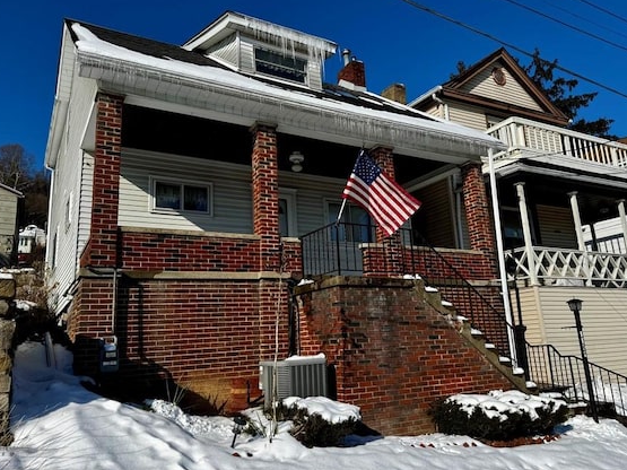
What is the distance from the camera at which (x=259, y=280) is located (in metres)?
8.18

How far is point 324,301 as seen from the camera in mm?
7508

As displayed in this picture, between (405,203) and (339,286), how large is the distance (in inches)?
82.4

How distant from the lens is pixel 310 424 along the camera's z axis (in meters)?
5.83

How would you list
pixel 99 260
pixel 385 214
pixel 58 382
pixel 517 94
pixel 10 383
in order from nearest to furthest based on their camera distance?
pixel 10 383, pixel 58 382, pixel 99 260, pixel 385 214, pixel 517 94

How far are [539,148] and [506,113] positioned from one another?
15.6 feet

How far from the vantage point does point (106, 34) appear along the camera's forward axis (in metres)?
11.5

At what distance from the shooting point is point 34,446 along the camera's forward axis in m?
4.35

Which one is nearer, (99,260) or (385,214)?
(99,260)

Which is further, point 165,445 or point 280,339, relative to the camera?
point 280,339

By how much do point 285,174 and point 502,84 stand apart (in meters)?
11.4

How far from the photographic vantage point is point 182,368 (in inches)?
287

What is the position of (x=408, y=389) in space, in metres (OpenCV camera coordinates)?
(1.38, 2.24, 7.42)

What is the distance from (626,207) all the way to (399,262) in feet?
41.0

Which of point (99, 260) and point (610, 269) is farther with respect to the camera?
point (610, 269)

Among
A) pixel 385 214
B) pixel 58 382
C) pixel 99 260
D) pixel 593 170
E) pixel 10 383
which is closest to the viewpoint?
pixel 10 383

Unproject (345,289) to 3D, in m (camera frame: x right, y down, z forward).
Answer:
(0.45, 0.79, 7.28)

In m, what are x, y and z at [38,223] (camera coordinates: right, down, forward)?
(-22.79, -0.99, 41.67)

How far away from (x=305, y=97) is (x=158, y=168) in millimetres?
3547

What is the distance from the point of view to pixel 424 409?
24.5ft

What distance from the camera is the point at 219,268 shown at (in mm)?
7944

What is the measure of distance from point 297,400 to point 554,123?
18195 mm

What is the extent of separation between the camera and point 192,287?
300 inches
